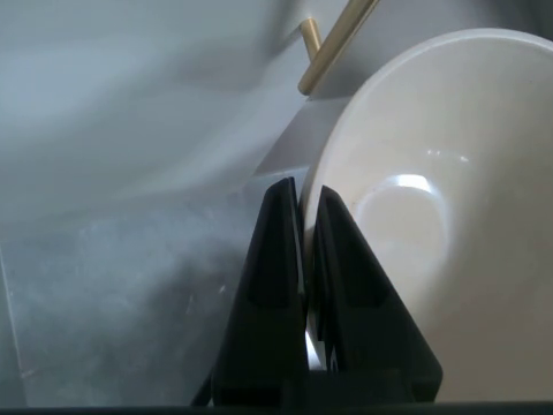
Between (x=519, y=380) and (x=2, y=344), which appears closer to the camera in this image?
(x=519, y=380)

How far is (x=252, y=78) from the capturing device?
25.8 centimetres

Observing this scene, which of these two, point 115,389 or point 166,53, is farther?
point 115,389

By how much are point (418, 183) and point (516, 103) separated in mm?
50

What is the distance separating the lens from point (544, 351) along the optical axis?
0.504 ft

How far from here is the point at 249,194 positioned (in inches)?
30.60

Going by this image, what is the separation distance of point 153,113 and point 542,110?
0.750 ft

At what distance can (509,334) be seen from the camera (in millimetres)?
163

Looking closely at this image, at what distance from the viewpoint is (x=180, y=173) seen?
463mm

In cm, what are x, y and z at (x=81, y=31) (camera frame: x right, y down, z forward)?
(-8.5, -7.6, 16.2)

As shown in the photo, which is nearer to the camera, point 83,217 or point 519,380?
point 519,380

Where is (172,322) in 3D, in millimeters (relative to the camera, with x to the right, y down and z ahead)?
(-201, 221, 717)

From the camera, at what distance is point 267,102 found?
0.31 metres

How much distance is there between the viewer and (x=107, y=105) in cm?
23.5

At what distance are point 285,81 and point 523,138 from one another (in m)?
0.17

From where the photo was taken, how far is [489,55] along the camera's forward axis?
0.14 metres

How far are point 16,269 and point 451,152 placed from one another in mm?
722

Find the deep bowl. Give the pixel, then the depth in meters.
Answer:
(483, 219), 0.177 meters
